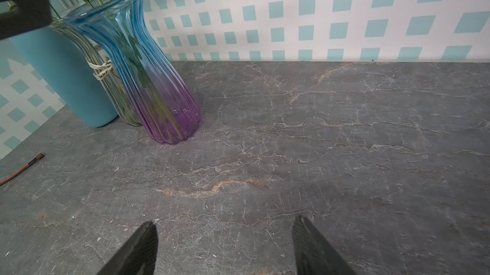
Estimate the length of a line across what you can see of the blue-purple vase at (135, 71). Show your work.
Physical span: about 21.7 cm
Edges: (103, 4), (170, 143)
Span in the image = sqrt((170 - 103)^2 + (143 - 4)^2) = 154 px
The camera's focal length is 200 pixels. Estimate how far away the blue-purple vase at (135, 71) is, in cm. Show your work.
Depth = focal length * physical span / span in the image = 200 * 21.7 / 154 = 28.2 cm
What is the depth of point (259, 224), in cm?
24.1
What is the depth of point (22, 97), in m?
0.587
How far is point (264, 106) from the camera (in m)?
0.372
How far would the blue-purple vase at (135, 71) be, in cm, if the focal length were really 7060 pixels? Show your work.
Depth = focal length * physical span / span in the image = 7060 * 21.7 / 154 = 994.8 cm
